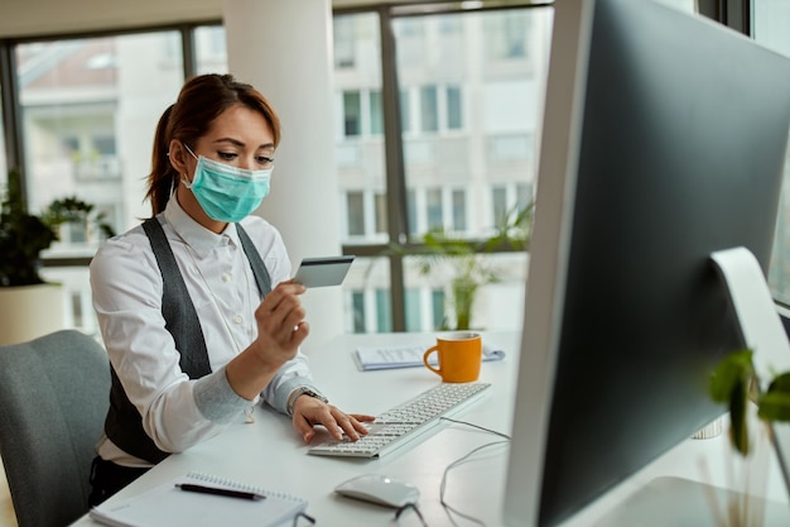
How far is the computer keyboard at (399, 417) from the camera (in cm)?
132.9
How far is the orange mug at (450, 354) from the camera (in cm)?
161.4
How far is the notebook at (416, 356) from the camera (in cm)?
185.7
